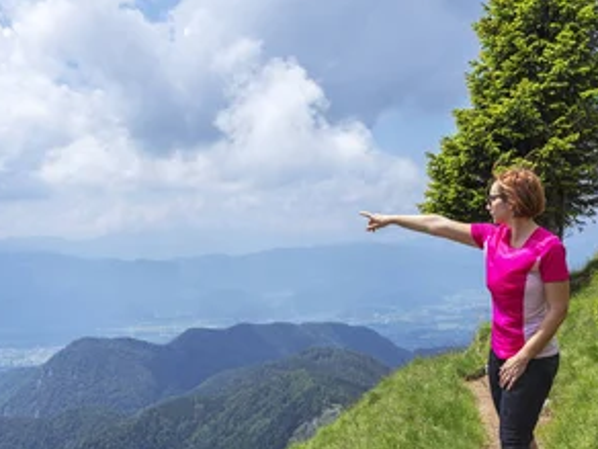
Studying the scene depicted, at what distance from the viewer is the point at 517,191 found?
5283mm

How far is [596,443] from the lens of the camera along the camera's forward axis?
6.33 m

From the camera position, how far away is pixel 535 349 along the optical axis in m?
4.96

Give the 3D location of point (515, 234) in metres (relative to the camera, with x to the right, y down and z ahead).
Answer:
(1.90, 0.10, 5.41)

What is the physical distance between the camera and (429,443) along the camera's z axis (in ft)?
31.4

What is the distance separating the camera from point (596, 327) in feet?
37.5

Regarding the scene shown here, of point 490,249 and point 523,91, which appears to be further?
point 523,91

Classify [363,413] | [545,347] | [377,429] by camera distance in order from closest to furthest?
[545,347] → [377,429] → [363,413]

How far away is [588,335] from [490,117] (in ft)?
30.3

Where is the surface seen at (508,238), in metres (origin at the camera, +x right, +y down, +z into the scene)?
(1.88, 0.14, 5.50)

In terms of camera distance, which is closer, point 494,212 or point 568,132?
point 494,212

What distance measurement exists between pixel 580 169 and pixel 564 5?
4.96 m

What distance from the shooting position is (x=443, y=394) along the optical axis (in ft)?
42.7

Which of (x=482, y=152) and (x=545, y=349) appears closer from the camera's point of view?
(x=545, y=349)

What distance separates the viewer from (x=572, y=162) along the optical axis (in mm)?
19495

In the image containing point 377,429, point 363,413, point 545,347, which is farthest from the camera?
point 363,413

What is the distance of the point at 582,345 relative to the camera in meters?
11.0

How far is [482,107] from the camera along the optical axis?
2034cm

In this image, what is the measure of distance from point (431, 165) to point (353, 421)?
9.04m

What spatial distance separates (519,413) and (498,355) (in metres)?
0.59

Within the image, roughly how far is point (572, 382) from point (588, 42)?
13496 mm

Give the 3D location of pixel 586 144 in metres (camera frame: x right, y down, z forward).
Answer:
(8.94, -2.41, 19.36)

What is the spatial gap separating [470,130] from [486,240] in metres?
14.7
